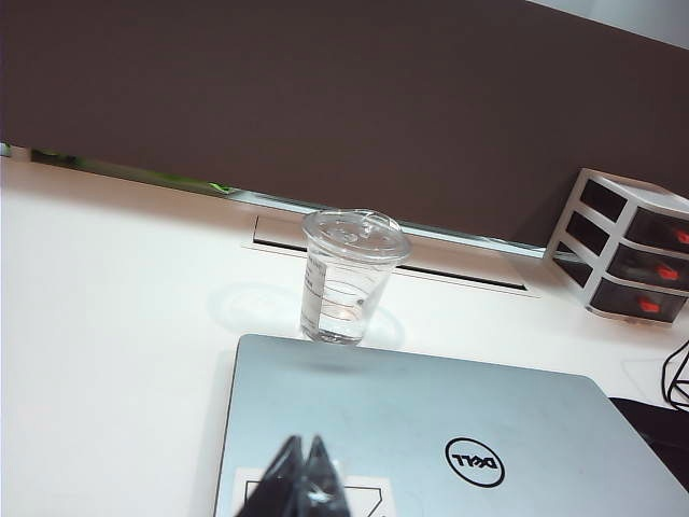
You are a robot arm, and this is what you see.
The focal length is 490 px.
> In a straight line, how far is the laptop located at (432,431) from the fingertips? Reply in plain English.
That's about 264 mm.
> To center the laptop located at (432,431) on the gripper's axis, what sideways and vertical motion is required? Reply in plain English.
It's 62 mm right and 188 mm down.
